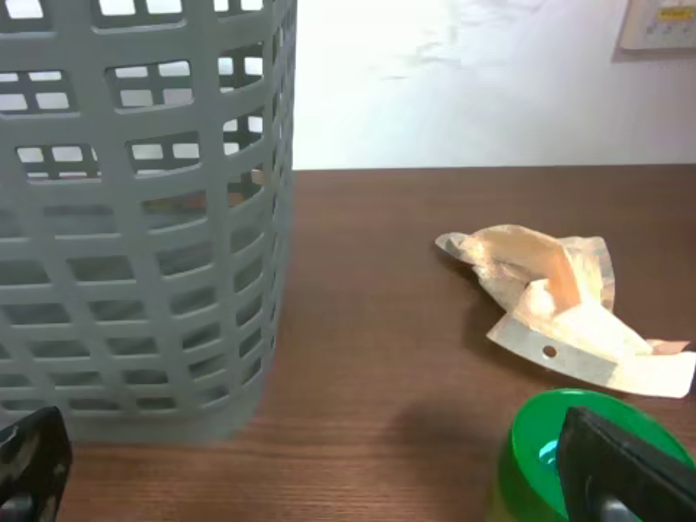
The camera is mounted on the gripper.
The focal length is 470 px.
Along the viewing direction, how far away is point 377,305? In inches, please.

15.1

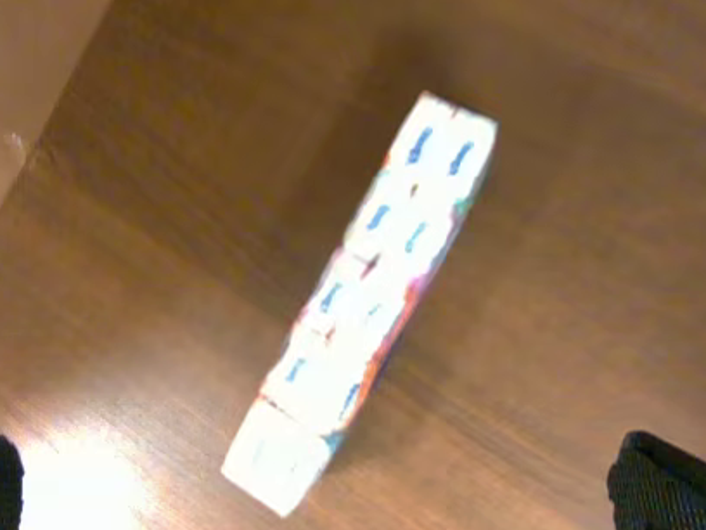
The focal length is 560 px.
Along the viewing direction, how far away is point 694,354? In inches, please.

14.7

